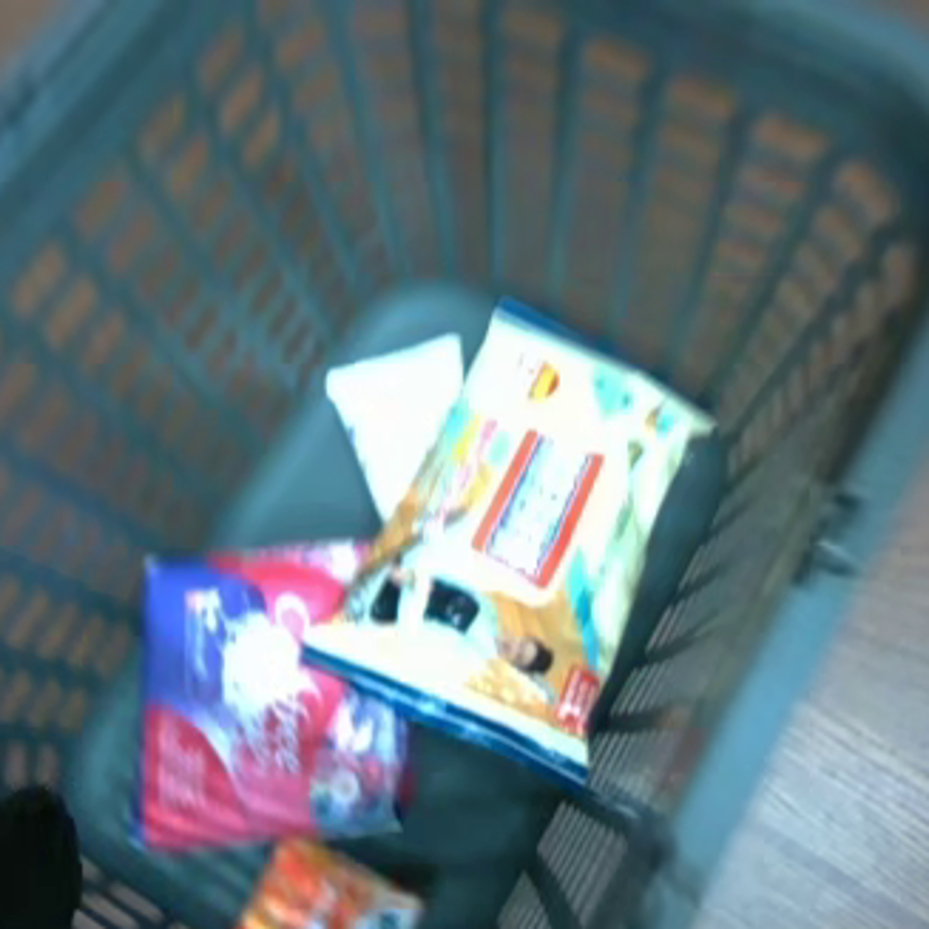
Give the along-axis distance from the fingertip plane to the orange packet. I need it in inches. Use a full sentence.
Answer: The axial distance from the jaws to the orange packet is 8.7 inches.
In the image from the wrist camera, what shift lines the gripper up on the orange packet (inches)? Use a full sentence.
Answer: To line the gripper up with the orange packet, it should move 3.8 inches left and 10.9 inches down.
